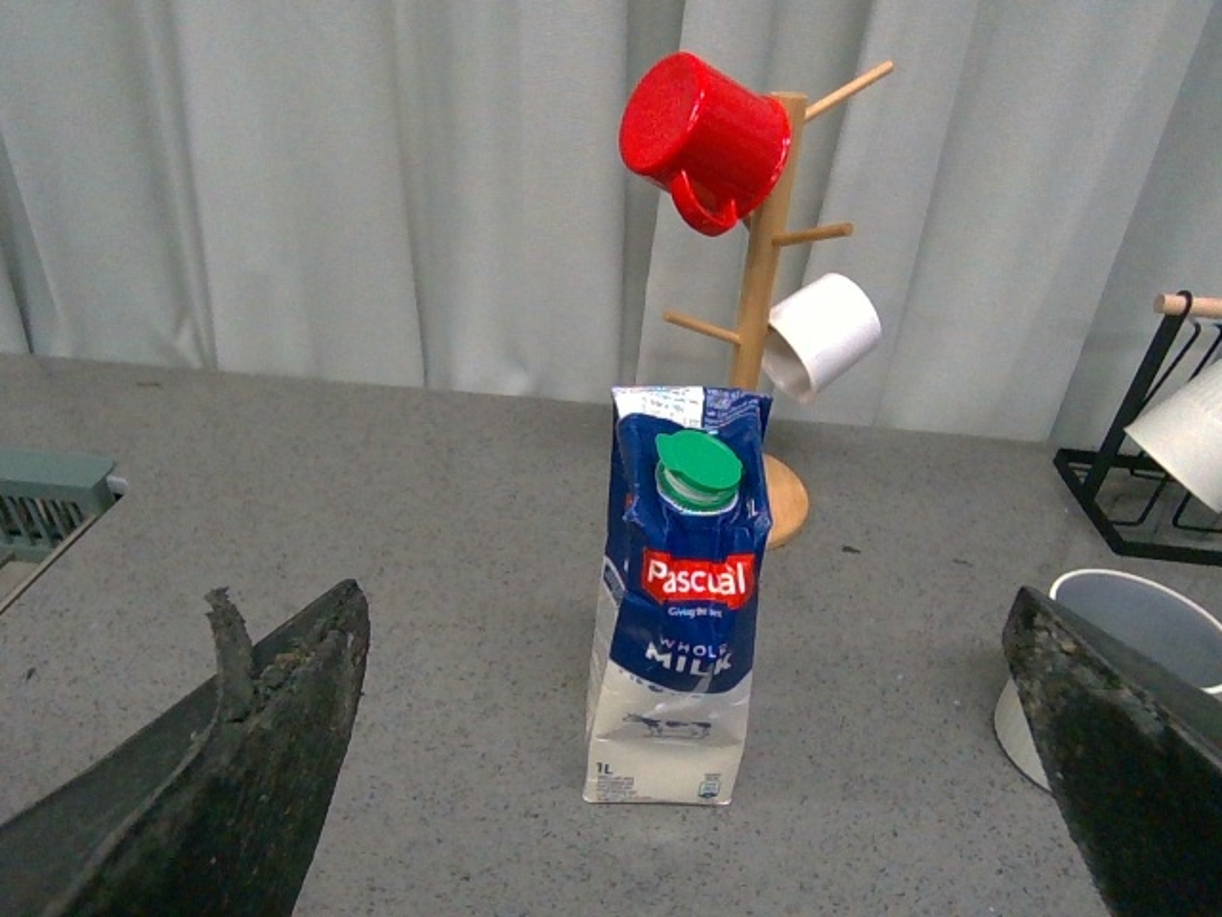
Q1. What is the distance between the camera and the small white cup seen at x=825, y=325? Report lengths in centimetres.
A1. It's 50.9 cm away.

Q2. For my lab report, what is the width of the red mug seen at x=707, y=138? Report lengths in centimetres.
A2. Maybe 6.6 cm.

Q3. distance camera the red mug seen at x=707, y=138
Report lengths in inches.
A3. Looks like 15.5 in.

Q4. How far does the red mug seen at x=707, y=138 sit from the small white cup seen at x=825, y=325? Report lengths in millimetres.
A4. I get 167 mm.

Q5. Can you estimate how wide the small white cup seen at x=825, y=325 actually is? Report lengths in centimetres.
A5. About 6.3 cm, judging by the image.

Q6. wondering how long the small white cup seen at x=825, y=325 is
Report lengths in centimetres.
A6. Probably 9.0 cm.

